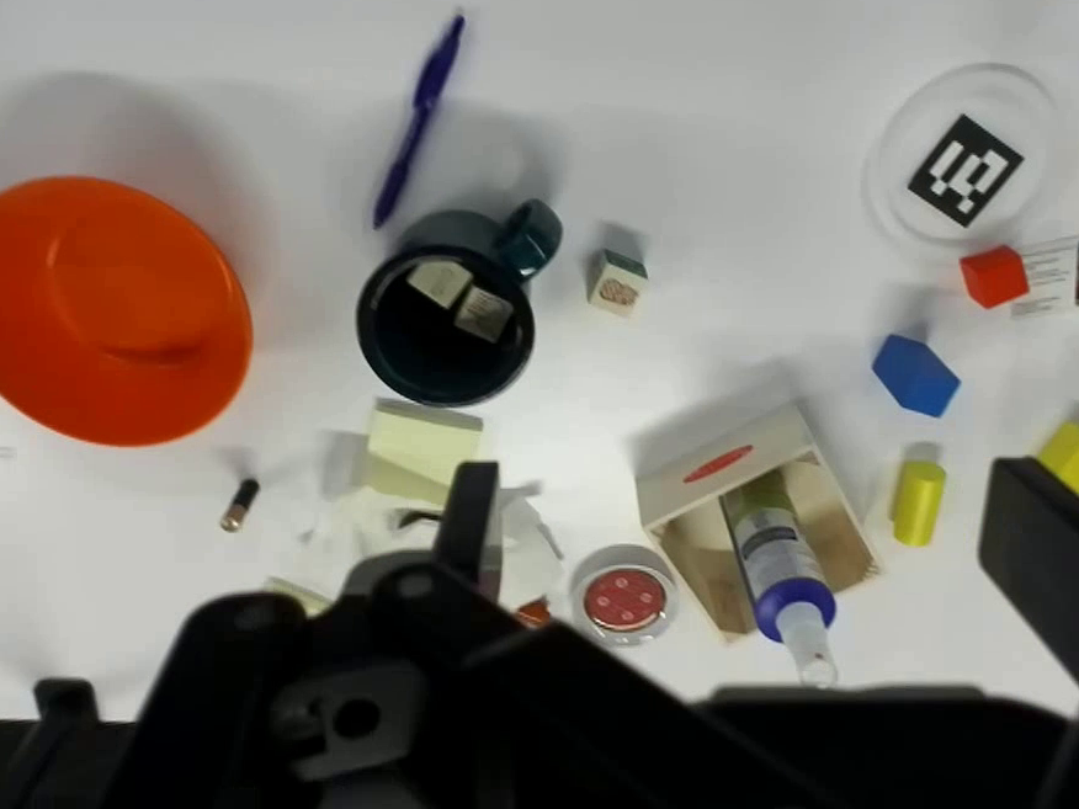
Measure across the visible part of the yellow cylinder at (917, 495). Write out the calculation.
Physical size ≈ 6.9 cm
Endpoints: (908, 546), (925, 460)
Size in the image = √((925 - 908)² + (546 - 460)²) = 88 px
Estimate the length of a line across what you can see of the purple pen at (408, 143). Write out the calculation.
Physical size ≈ 14.2 cm
Endpoints: (377, 227), (458, 12)
Size in the image = √((458 - 377)² + (227 - 12)²) = 230 px
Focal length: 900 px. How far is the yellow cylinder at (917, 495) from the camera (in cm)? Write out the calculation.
Distance from the camera = focal length · physical size / size in the image = 900 · 6.9 / 88 = 70.6 cm
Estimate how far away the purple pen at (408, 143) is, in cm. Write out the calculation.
Distance from the camera = focal length · physical size / size in the image = 900 · 14.2 / 230 = 55.6 cm
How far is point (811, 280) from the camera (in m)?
0.617
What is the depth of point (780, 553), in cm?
58.9
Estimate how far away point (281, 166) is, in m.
0.573
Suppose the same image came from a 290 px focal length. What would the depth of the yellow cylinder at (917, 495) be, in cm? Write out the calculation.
Distance from the camera = focal length · physical size / size in the image = 290 · 6.9 / 88 = 22.7 cm
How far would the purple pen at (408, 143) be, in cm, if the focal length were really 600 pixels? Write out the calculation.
Distance from the camera = focal length · physical size / size in the image = 600 · 14.2 / 230 = 37.0 cm
